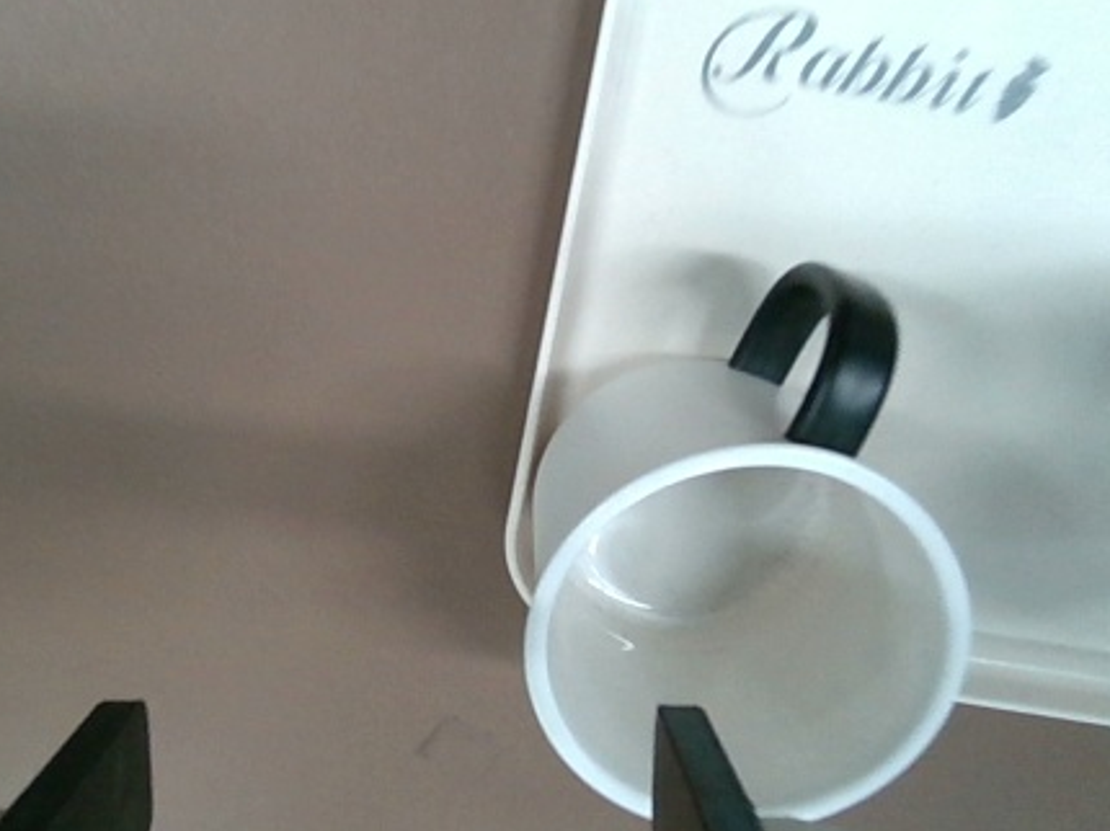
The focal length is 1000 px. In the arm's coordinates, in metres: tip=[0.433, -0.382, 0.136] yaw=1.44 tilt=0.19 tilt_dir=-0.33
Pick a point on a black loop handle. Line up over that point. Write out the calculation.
Black loop handle: pixel (847, 393)
Where the gripper would land: (444, 470)
Gap right in the picture ≈ 0.090 m
Gap up in the picture ≈ 0.045 m
Picture right, in the arm's axes = (cos(yaw), sin(yaw)) = (cos(1.44), sin(1.44)) = (0.130, 0.991)
Picture up, in the arm's axes = (-sin(yaw), cos(yaw)) = (-0.991, 0.130)
Move = gap right * picture right + gap up * picture up = 0.090 * (0.130, 0.991) + 0.045 * (-0.991, 0.130) = (-0.033, 0.095) m
Goal = tip + move = (0.433, -0.382) + (-0.033, 0.095) = (0.400, -0.287) m
Length of the move = sqrt((-0.033)^2 + 0.095^2) = 0.101 m
Lined up before the move (within 0.02 m)? 0.101 >= 0.02, so no
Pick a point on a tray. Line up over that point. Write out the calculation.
Tray: pixel (979, 91)
Where the gripper would land: (444, 470)
Gap right in the picture ≈ 0.143 m
Gap up in the picture ≈ 0.106 m
Picture right, in the arm's axes = (cos(yaw), sin(yaw)) = (cos(1.44), sin(1.44)) = (0.130, 0.991)
Picture up, in the arm's axes = (-sin(yaw), cos(yaw)) = (-0.991, 0.130)
Move = gap right * picture right + gap up * picture up = 0.143 * (0.130, 0.991) + 0.106 * (-0.991, 0.130) = (-0.086, 0.155) m
Goal = tip + move = (0.433, -0.382) + (-0.086, 0.155) = (0.347, -0.227) m
Length of the move = sqrt((-0.086)^2 + 0.155^2) = 0.177 m
Lined up before the move (within 0.02 m)? 0.177 >= 0.02, so no
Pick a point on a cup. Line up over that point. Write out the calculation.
Cup: pixel (739, 574)
Where the gripper would land: (444, 470)
Gap right in the picture ≈ 0.088 m
Gap up in the picture ≈ -0.032 m
Picture right, in the arm's axes = (cos(yaw), sin(yaw)) = (cos(1.44), sin(1.44)) = (0.130, 0.991)
Picture up, in the arm's axes = (-sin(yaw), cos(yaw)) = (-0.991, 0.130)
Move = gap right * picture right + gap up * picture up = 0.088 * (0.130, 0.991) + (-0.032) * (-0.991, 0.130) = (0.043, 0.083) m
Goal = tip + move = (0.433, -0.382) + (0.043, 0.083) = (0.476, -0.299) m
Length of the move = sqrt(0.043^2 + 0.083^2) = 0.093 m
Lined up before the move (within 0.02 m)? 0.093 >= 0.02, so no
